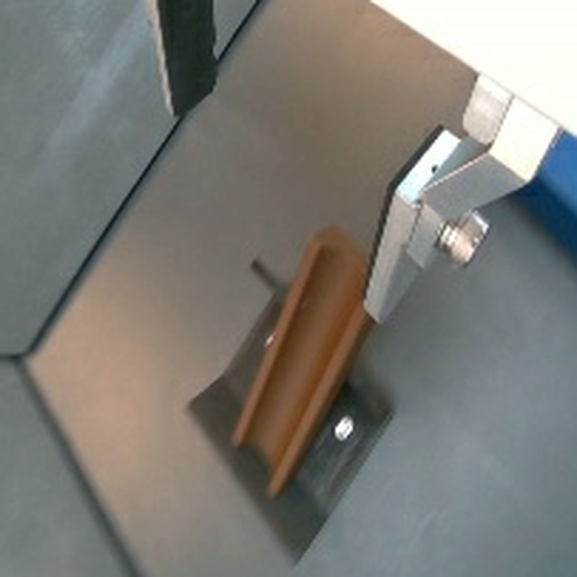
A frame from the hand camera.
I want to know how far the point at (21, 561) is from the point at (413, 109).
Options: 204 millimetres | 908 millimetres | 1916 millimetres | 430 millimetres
430 millimetres
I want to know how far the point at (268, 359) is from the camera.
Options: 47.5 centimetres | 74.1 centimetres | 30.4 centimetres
30.4 centimetres
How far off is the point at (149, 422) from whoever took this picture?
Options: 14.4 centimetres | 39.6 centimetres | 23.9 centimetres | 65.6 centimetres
39.6 centimetres
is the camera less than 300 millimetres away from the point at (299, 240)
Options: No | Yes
No
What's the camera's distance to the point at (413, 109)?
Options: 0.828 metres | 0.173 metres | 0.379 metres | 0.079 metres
0.379 metres
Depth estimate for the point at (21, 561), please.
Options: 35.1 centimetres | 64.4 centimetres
35.1 centimetres
